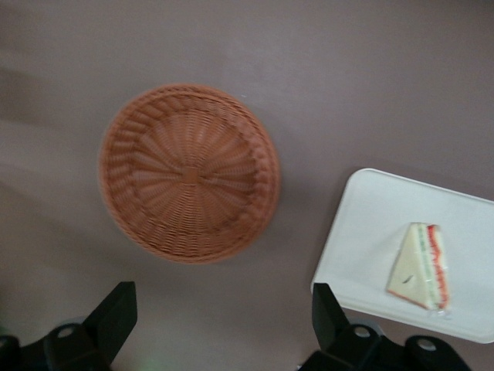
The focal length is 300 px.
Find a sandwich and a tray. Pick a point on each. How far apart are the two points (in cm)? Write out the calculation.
Sandwich: at (422, 266), depth ≈ 52.2 cm
Tray: at (362, 239), depth ≈ 54.1 cm
Difference in the image plane ≈ 10.9 cm
Depth difference = 54.1 - 52.2 = 1.9 cm
Straight-line distance = √(difference in the image plane² + depth difference²) = √(10.9² + 1.9²) = 11.1 cm
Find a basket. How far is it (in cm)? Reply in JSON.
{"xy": [190, 174], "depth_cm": 51.7}
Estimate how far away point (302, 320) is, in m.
0.587
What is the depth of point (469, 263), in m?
0.542
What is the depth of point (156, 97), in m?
0.451
